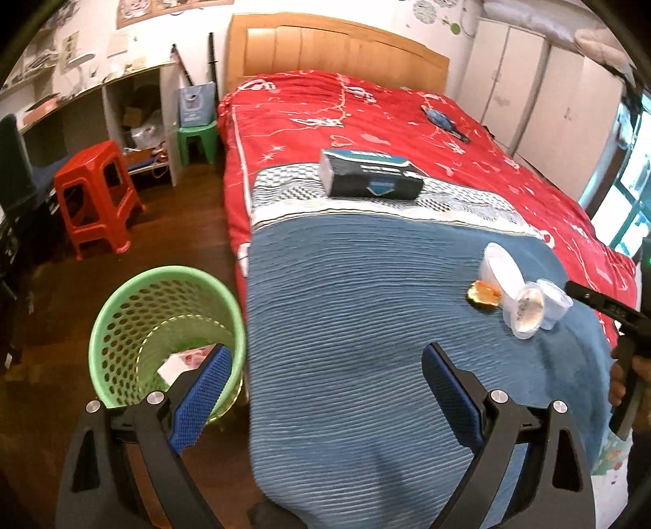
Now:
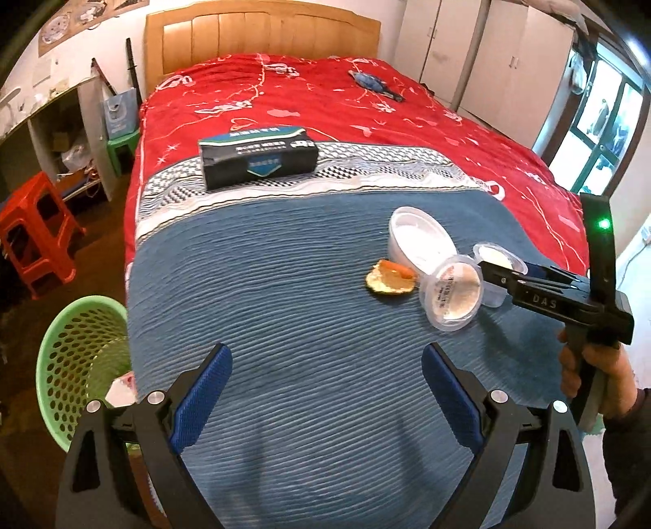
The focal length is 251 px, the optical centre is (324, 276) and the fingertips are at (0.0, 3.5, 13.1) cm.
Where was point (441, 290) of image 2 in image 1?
[520, 307]
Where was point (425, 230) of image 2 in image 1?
[507, 263]
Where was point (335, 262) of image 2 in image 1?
[445, 276]
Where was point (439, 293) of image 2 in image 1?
[518, 309]
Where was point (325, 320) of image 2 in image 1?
[446, 316]
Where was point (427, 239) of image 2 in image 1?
[508, 269]
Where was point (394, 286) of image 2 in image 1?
[486, 300]
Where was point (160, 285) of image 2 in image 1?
[295, 268]
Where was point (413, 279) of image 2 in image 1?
[499, 297]
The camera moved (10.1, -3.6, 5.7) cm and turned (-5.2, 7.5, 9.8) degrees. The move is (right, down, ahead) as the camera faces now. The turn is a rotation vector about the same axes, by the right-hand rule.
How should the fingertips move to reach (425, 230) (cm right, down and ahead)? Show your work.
Match in image 1: (507, 263)
Lens distortion: too large to triangulate
Depth by eye: about 28.8 cm
Right of the camera: about 12.4 cm
Down from the camera: about -5.8 cm
From the fingertips = (right, down, depth) - fingertips = (12.4, -5.8, 28.8) - (0.0, 3.5, 13.1) = (12.4, -9.3, 15.7) cm
Between the fingers? no
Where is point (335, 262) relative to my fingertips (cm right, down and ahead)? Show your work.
Match in image 1: (445, 276)
Lens distortion: too large to triangulate
Depth by eye: about 25.4 cm
Right of the camera = (x - centre x) * depth / focal length = (335 - 324) * 25.4 / 251 = 1.1 cm
Down from the camera = (y - centre y) * depth / focal length = (262 - 276) * 25.4 / 251 = -1.4 cm
From the fingertips = (right, down, depth) - fingertips = (1.1, -1.4, 25.4) - (0.0, 3.5, 13.1) = (1.1, -4.9, 12.3) cm
Between the fingers? no
